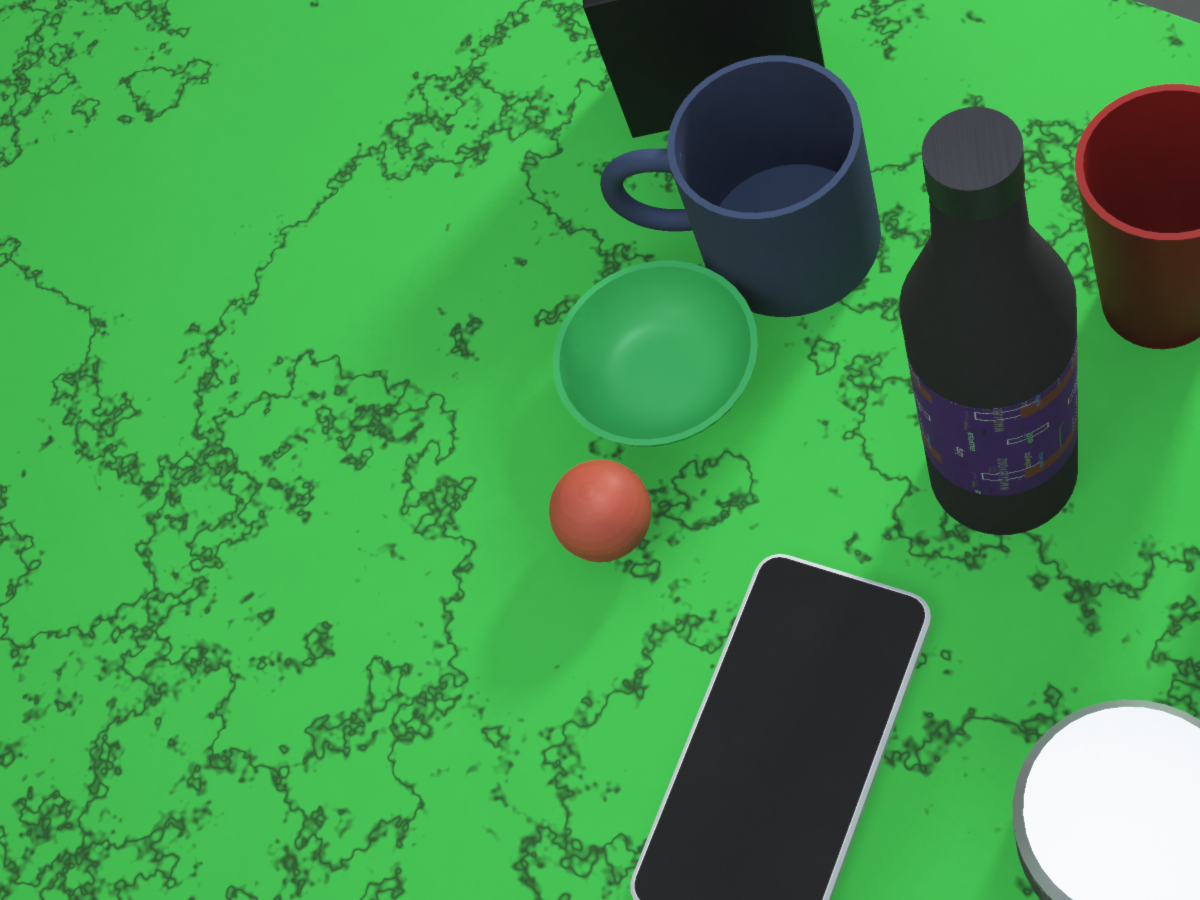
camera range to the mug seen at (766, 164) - 83.0 centimeters
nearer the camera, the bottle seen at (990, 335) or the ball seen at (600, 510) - The bottle
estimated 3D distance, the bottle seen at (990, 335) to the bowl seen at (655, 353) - 22.9 centimeters
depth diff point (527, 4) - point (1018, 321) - 31.5 centimeters
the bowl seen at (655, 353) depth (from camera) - 80.6 centimeters
